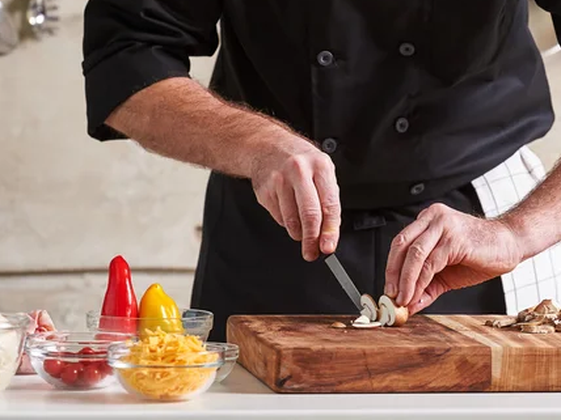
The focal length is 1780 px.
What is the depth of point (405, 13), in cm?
294.6
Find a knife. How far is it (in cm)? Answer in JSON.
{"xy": [344, 280], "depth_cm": 259.8}
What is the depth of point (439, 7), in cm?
294.6
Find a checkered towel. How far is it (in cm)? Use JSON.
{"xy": [545, 262], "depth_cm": 309.3}
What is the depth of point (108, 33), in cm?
289.1
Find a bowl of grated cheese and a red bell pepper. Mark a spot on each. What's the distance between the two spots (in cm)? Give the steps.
Bowl of grated cheese: at (165, 365), depth ~ 216.4 cm
Red bell pepper: at (119, 300), depth ~ 246.0 cm
Offset across the image ~ 10.3 cm
Depth offset = 246.0 - 216.4 = 29.6 cm
Straight-line distance = sqrt(offset across the image**2 + depth offset**2) = sqrt(10.3**2 + 29.6**2) = 31.3 cm
